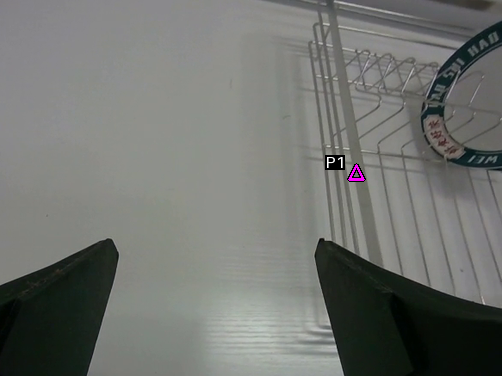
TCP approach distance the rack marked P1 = 210mm
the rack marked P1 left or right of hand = Right
